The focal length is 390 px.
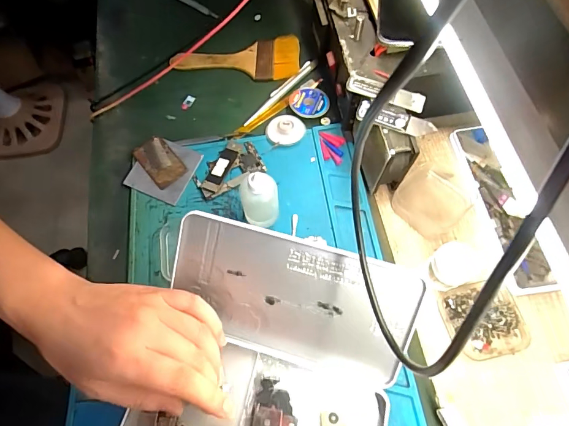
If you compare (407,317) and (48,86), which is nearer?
(407,317)

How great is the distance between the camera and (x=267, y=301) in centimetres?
32.4

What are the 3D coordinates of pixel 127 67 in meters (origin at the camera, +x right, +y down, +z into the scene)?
(-0.203, -0.188, 0.488)

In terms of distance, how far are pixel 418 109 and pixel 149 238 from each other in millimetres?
287

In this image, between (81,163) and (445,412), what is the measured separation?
1320 mm

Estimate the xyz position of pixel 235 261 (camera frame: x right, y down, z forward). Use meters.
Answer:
(-0.040, 0.039, 0.319)

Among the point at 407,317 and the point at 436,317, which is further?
the point at 436,317

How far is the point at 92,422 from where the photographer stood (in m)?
0.34

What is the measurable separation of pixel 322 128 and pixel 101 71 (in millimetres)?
300

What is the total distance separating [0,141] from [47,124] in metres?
0.16

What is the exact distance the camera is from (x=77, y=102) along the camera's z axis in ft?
4.63

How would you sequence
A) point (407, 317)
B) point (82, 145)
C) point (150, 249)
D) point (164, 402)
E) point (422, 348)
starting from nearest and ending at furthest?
point (164, 402), point (407, 317), point (422, 348), point (150, 249), point (82, 145)

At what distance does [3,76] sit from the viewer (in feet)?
4.56

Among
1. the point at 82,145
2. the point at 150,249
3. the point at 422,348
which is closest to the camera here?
the point at 422,348

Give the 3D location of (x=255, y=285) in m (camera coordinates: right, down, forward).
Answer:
(-0.024, 0.059, 0.323)

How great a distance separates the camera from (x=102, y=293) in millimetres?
297

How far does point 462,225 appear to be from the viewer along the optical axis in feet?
1.24

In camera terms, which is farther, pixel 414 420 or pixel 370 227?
pixel 370 227

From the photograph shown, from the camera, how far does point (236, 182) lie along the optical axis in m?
0.42

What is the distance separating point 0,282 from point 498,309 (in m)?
0.40

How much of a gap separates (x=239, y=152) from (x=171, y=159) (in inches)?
2.96

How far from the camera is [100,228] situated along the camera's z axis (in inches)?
15.92

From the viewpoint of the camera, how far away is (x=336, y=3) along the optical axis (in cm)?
38.9
